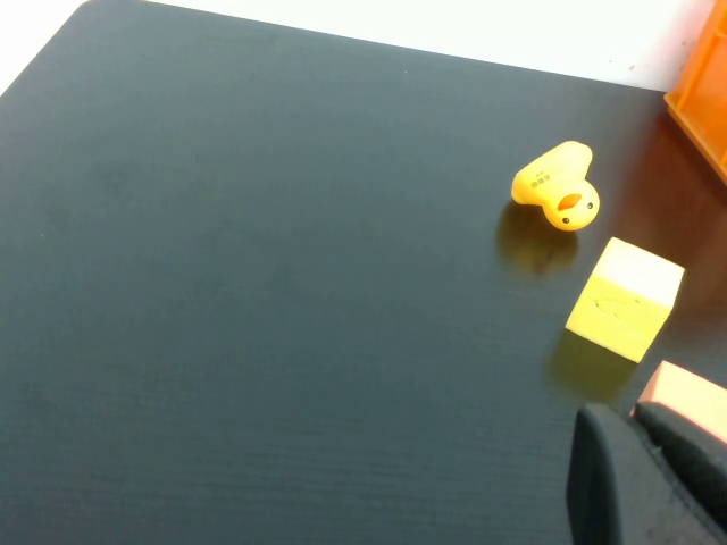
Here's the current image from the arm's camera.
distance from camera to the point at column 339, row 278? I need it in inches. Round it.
about 13 inches

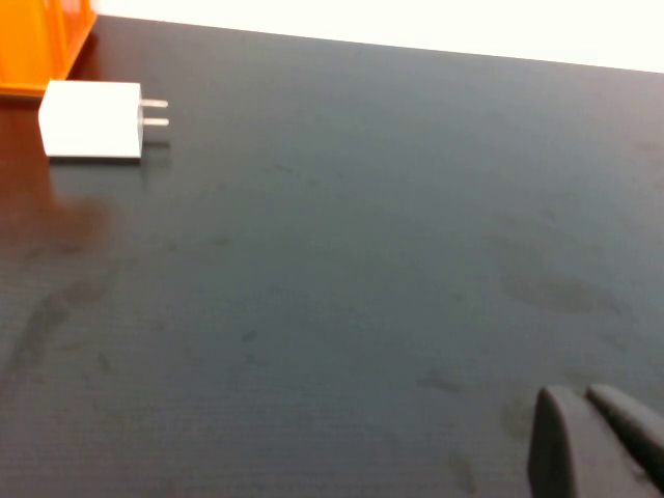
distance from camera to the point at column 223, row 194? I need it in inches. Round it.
about 15 inches

